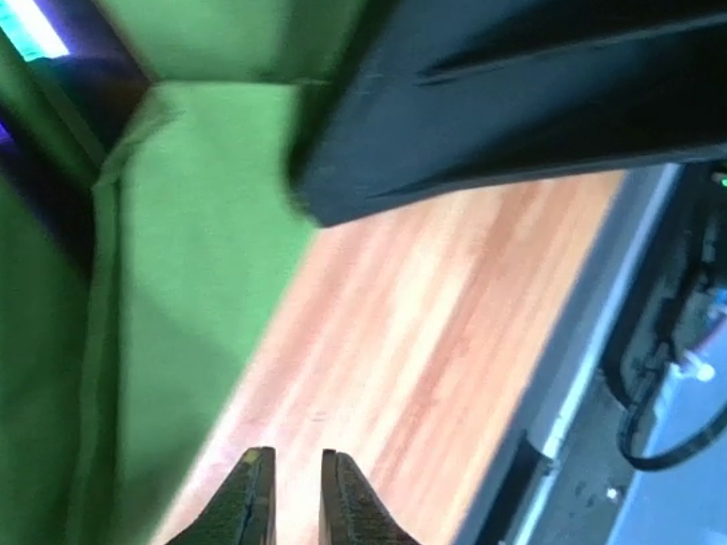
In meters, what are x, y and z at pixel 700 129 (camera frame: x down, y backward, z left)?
(-0.022, -0.144, -0.053)

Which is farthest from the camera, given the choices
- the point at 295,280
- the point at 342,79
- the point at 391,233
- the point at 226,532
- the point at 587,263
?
the point at 587,263

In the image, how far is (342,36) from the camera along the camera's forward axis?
0.577 ft

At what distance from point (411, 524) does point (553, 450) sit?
102 millimetres

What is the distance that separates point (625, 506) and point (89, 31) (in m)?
0.368

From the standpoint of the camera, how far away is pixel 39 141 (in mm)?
123

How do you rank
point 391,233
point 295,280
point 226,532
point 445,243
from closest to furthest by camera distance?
point 226,532, point 295,280, point 391,233, point 445,243

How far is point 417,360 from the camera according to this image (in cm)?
23.3

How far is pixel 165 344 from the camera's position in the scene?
0.479ft

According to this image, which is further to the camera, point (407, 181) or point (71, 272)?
point (407, 181)

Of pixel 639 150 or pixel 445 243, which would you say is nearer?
pixel 639 150

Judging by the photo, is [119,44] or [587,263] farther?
[587,263]

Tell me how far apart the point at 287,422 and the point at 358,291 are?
0.035 m

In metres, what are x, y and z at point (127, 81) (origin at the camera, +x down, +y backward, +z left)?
(-0.029, -0.133, 0.036)

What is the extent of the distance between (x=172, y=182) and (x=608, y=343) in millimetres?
255

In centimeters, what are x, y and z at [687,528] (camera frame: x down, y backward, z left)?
(16.8, -56.9, -21.1)

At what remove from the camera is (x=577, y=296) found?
12.71 inches

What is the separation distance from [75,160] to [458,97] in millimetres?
64

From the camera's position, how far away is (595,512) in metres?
0.381

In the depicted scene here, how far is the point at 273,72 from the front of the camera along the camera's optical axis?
0.162 meters

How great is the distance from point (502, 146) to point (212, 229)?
5.3 centimetres

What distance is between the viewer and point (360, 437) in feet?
0.711

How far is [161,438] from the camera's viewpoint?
5.92 inches
